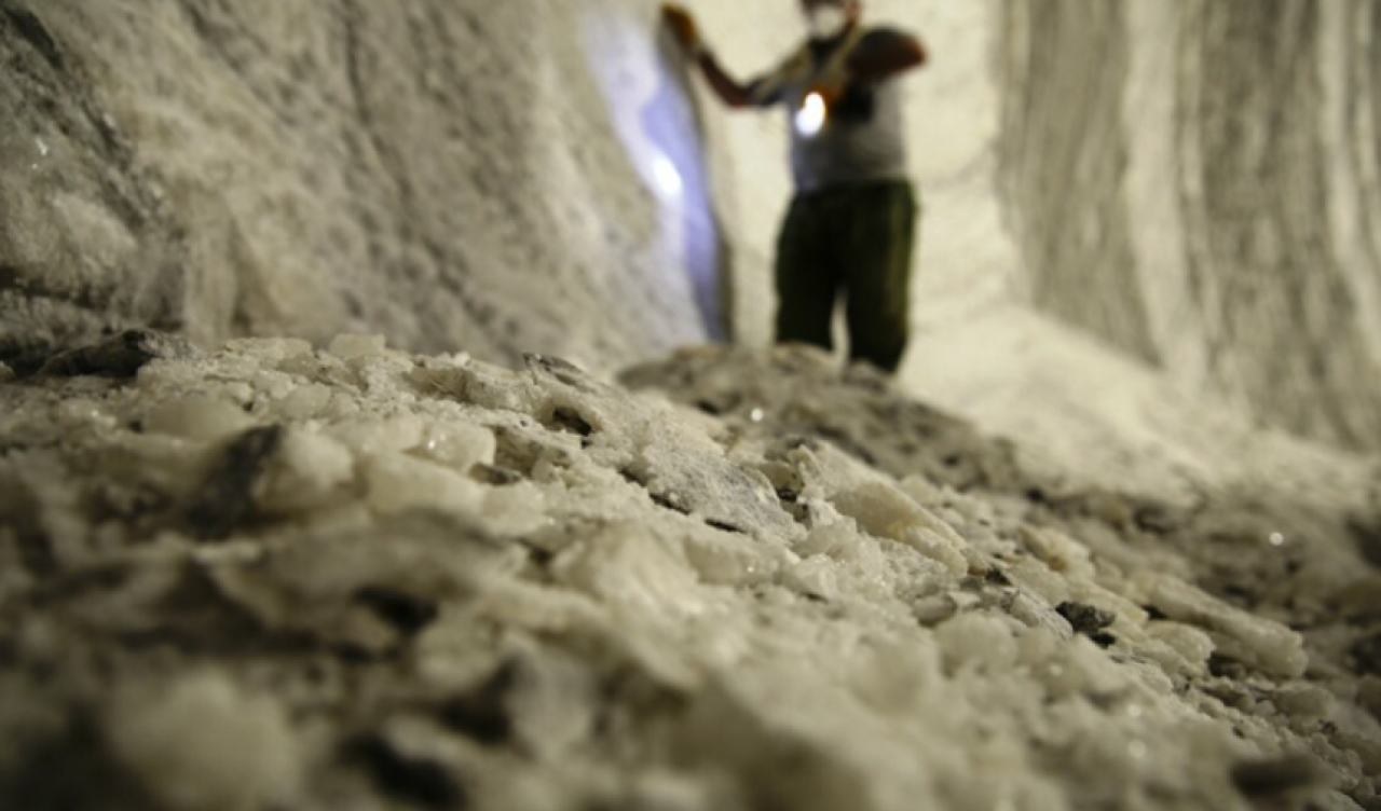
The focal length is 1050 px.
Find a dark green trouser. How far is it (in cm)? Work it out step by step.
Position in the image: (849, 266)
Endpoints: (849, 356), (857, 187)
Span in the image = √((857 - 849)² + (356 - 187)²) = 169 px
True span ≈ 62.0 cm
Depth = focal length · true span / span in the image = 1050 · 62.0 / 169 = 385.2 cm
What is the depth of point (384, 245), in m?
2.536
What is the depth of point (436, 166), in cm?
273.0
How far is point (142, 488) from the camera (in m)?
1.404
